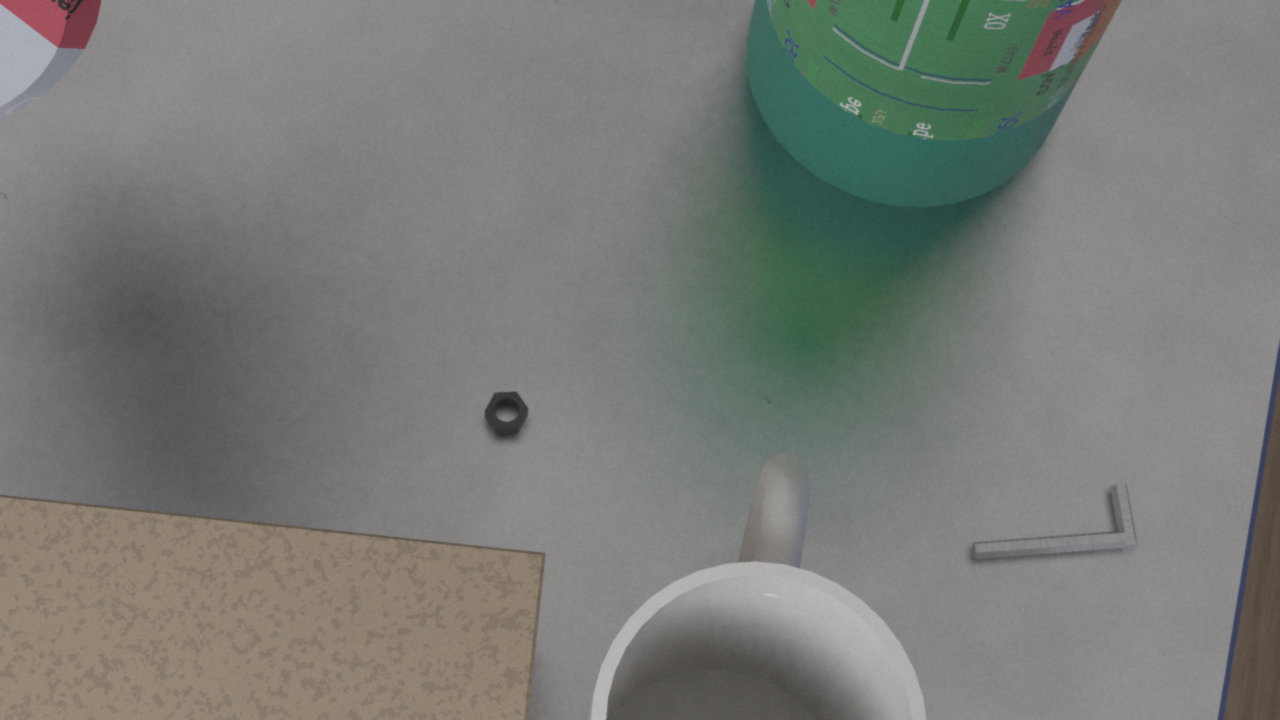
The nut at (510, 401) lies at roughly 57cm from the camera.
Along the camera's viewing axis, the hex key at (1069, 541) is 57cm out.
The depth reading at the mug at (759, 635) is 52cm.
